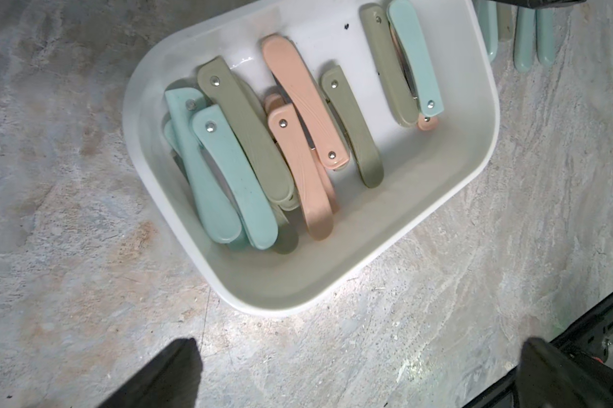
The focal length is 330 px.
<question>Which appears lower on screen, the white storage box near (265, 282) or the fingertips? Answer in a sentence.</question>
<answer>In the photo, the fingertips appear lower than the white storage box near (265, 282).</answer>
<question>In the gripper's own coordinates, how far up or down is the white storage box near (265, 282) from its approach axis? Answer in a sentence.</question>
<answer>In the gripper's frame, the vertical correction needed to align with the white storage box near (265, 282) is 7.4 cm down.</answer>
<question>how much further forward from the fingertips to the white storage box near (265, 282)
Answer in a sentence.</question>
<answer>Along the gripper's pointing direction, the white storage box near (265, 282) lies ahead of the fingertips by 10.0 cm.</answer>
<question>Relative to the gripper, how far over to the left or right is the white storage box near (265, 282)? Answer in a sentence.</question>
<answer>The left-right offset of the white storage box near (265, 282) with respect to the end effector is 5.9 cm left.</answer>
